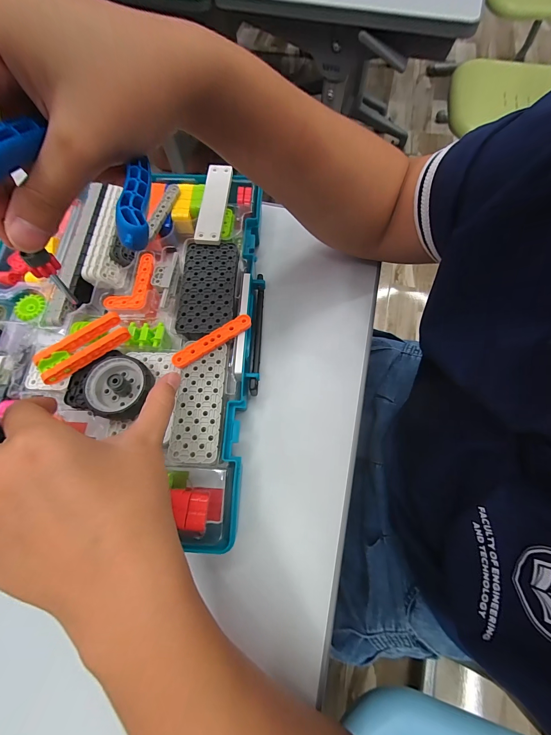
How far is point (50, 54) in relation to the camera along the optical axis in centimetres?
11.0

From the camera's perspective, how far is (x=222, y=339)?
0.25m

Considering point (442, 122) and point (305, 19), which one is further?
point (442, 122)

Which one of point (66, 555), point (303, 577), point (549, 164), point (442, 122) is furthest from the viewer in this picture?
point (442, 122)

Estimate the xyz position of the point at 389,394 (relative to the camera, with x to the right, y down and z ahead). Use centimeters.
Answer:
(16.2, 3.8, 41.3)

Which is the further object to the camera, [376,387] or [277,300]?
[376,387]

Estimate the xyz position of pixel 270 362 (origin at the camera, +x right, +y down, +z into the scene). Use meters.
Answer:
(-0.005, -0.005, 0.290)

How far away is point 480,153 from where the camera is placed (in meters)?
0.19

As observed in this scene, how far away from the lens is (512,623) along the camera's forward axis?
0.561 feet

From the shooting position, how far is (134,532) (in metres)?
0.14

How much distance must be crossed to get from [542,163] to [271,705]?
0.32 m

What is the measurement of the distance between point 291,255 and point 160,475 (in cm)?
27.2

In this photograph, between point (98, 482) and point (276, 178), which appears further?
point (276, 178)

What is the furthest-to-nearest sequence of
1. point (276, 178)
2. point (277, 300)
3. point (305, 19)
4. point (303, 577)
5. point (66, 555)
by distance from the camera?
point (305, 19)
point (277, 300)
point (303, 577)
point (276, 178)
point (66, 555)

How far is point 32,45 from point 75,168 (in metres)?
0.04

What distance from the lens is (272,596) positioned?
227mm

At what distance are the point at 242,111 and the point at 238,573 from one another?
31.6 cm

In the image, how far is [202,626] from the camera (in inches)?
5.49

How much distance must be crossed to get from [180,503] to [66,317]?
195 millimetres

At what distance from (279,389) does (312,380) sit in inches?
1.32

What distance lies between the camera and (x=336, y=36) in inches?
21.67

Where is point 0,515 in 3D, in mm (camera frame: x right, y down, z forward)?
(-121, 65, 127)

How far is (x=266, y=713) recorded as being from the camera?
0.470 feet
